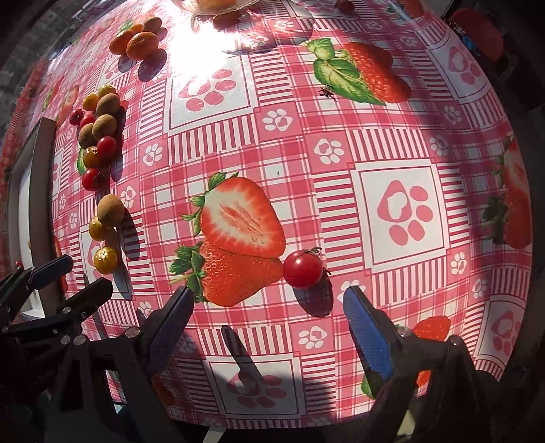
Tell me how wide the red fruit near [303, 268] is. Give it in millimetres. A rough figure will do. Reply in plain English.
The physical width of the red fruit near [303, 268] comes out to 22 millimeters.
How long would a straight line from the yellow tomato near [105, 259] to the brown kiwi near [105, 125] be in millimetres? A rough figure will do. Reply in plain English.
As the crow flies, the yellow tomato near [105, 259] to the brown kiwi near [105, 125] is 114 millimeters.
